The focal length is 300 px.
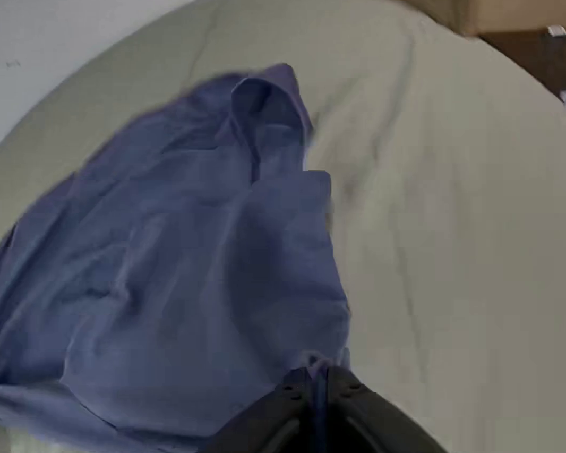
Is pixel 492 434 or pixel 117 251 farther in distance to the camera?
pixel 117 251

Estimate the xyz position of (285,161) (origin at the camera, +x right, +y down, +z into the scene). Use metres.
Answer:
(0.002, -0.052, 0.239)

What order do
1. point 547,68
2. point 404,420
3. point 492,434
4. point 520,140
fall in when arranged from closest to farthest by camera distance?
point 404,420
point 492,434
point 520,140
point 547,68

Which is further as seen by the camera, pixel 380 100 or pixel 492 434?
pixel 380 100

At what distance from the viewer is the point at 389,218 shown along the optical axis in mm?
201

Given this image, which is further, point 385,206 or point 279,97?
point 279,97

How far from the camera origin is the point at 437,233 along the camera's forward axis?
0.186 metres

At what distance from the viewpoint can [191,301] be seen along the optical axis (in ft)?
0.642

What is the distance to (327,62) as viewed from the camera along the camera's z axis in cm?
31.2

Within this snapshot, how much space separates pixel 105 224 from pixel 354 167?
0.236m

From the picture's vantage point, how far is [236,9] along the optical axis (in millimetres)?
494

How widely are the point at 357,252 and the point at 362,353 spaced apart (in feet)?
0.218

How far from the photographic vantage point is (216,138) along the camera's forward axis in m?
0.276

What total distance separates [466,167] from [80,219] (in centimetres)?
37.6

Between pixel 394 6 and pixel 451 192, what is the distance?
0.366m

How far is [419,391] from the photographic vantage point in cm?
14.3

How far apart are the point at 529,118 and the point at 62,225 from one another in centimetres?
50.1

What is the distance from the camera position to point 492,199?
18.5cm

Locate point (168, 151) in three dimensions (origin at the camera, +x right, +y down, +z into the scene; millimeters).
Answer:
(-116, -76, 288)

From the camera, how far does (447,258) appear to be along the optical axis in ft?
0.577

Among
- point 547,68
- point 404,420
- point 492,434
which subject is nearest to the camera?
point 404,420

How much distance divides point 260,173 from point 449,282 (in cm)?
16.1

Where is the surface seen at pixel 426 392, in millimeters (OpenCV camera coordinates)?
(80, 95, 142)
